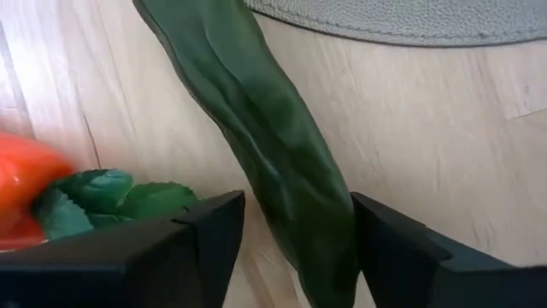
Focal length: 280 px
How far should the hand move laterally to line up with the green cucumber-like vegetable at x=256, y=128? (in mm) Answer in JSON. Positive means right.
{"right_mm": -17}
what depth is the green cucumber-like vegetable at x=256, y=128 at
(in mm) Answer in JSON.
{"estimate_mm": 101}
